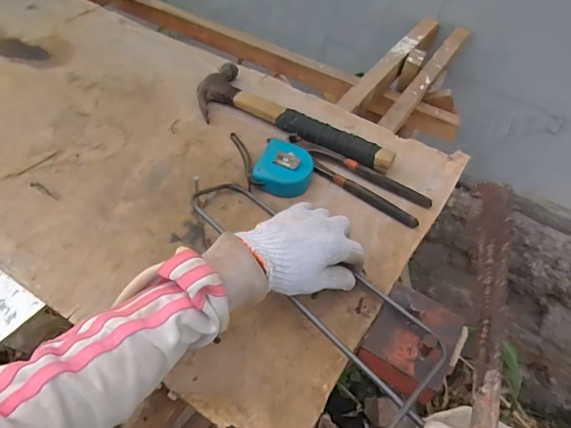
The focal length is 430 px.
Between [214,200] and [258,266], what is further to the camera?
[214,200]

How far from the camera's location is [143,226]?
55.8 centimetres

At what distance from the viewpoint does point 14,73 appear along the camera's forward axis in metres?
0.73

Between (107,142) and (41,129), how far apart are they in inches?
3.84

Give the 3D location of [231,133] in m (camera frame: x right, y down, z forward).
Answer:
(-0.083, -0.125, 0.672)

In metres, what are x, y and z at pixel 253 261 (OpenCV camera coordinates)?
(-0.029, 0.044, 0.400)

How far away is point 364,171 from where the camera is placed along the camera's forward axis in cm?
62.1

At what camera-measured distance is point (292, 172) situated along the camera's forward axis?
1.931 feet

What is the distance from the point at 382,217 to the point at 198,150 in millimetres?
285

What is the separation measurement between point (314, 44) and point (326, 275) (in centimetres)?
105.9

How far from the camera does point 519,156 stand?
1248mm

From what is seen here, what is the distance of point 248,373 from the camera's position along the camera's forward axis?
1.502ft

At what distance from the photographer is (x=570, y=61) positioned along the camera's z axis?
1.07m

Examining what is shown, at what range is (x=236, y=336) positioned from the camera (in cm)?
48.1

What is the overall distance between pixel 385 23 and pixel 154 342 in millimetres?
1127

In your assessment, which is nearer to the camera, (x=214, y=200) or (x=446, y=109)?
(x=214, y=200)

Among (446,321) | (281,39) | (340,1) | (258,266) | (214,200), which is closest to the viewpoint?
(258,266)

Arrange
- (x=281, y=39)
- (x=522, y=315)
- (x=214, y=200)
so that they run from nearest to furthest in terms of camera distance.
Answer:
(x=214, y=200), (x=281, y=39), (x=522, y=315)

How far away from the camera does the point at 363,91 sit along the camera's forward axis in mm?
905

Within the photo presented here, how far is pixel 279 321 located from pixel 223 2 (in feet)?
4.08

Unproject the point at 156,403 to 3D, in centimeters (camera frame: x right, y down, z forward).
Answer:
(-14.6, 21.5, 49.4)

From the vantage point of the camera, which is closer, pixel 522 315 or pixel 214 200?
pixel 214 200
